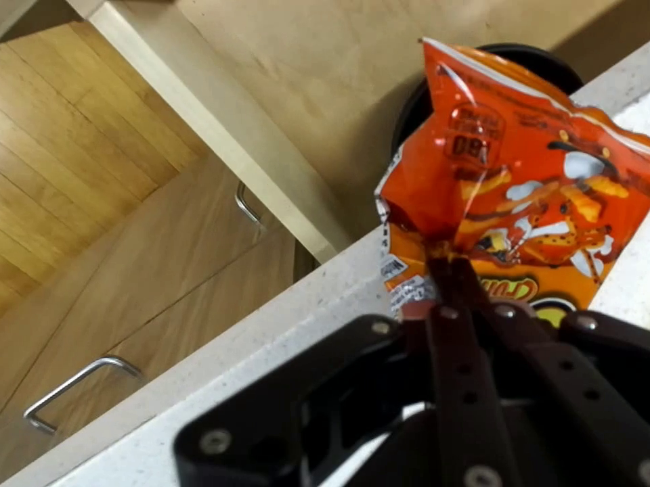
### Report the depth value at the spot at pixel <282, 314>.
24.0 cm

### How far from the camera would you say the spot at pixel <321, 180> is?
35.1 cm

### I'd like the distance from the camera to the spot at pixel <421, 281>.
15.6 cm

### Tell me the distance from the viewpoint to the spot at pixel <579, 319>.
11.9 cm

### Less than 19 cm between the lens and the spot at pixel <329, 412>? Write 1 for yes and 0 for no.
1

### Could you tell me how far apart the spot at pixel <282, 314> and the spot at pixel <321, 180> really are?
13.8 cm

